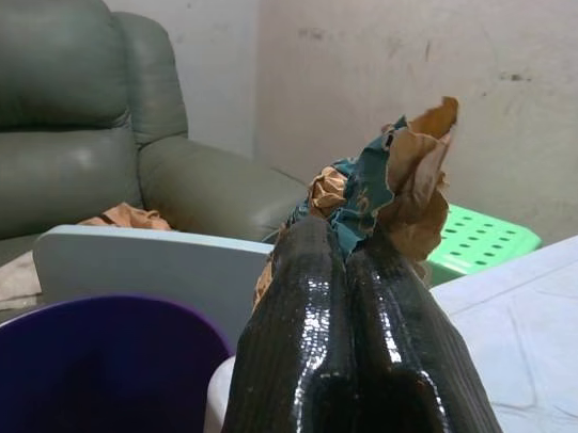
Of the surface at (449, 101) and the surface at (561, 17), the one with the larger depth is the surface at (561, 17).
The surface at (236, 212) has a depth from the camera of 84.6 centimetres.
From where the picture was taken, the surface at (268, 228) is about 81.8 centimetres away.
The scene depth at the surface at (8, 110) is 94.5 centimetres.
In this image, the depth of the surface at (553, 353) is roughly 23.7 centimetres.
The estimated distance from the surface at (553, 353) to the surface at (8, 110) is 108.0 centimetres.
